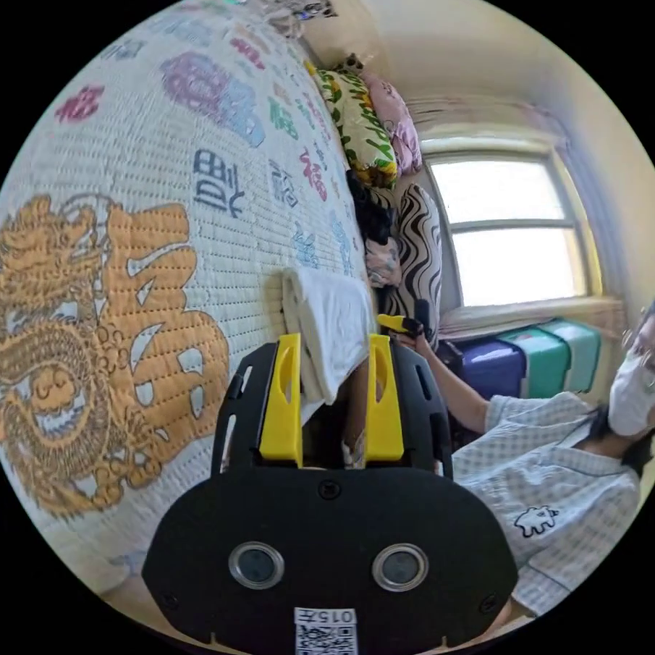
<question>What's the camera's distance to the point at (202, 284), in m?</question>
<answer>0.134 metres.</answer>
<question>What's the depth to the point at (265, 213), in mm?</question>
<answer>210 millimetres.</answer>
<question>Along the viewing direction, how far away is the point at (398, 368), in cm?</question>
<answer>9.1 centimetres.</answer>
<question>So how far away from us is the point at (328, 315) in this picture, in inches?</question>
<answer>10.5 inches.</answer>
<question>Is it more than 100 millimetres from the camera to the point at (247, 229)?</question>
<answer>Yes.</answer>
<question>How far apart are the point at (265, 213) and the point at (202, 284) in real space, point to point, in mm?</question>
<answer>128 millimetres.</answer>
